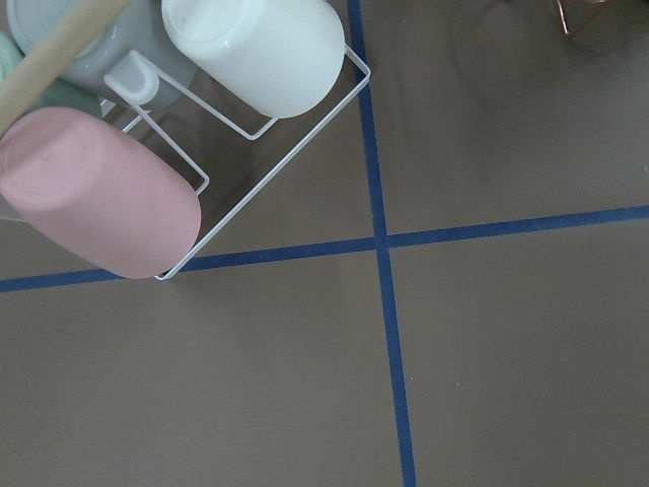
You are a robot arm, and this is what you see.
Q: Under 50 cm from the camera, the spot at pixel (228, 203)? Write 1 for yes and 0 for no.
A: 1
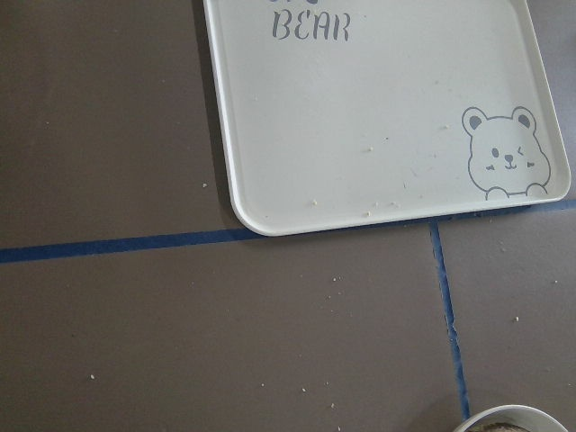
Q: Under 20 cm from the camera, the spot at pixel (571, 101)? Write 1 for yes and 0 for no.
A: 0
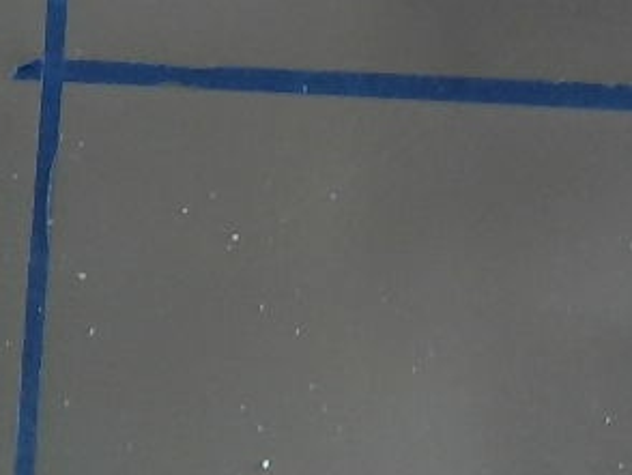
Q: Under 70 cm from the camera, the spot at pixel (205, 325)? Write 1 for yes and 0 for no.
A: 1
